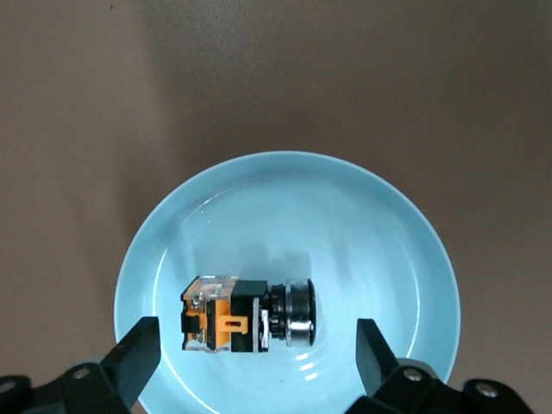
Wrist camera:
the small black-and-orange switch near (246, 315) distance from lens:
6.3 inches
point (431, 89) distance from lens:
7.2 inches
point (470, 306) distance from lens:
7.7 inches
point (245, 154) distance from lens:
7.4 inches
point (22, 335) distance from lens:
8.0 inches
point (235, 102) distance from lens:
7.3 inches
